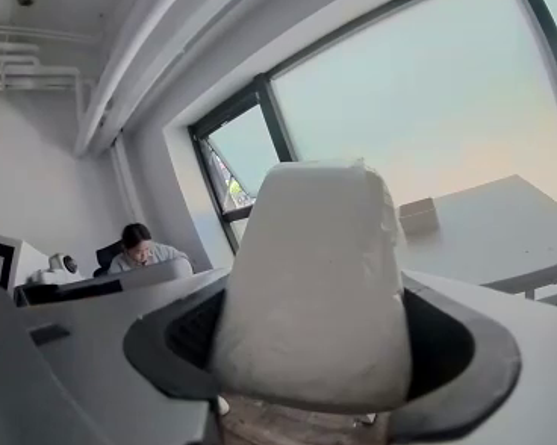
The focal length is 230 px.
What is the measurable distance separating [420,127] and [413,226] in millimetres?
670

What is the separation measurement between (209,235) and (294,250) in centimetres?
196.5

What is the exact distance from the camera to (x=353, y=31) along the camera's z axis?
2.930 feet

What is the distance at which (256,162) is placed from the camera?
1818 millimetres

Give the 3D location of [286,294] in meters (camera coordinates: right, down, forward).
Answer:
(0.003, 0.025, 0.082)

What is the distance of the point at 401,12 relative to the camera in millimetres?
751

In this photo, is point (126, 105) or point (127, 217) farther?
point (127, 217)

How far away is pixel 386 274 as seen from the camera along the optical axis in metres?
0.083

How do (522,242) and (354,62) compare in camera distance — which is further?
(354,62)

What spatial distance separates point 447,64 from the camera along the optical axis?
759 mm

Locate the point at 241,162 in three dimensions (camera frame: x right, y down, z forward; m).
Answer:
(-0.323, -0.495, 1.909)

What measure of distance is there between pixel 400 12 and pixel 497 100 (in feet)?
2.297

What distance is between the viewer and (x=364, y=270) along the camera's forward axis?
0.082 meters

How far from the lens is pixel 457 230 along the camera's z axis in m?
0.537

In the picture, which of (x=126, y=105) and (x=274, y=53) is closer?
(x=274, y=53)

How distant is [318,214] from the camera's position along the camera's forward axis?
96mm

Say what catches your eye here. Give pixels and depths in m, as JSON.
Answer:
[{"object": "white packet", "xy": [315, 279], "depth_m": 0.083}]

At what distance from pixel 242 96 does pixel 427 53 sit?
1212 mm
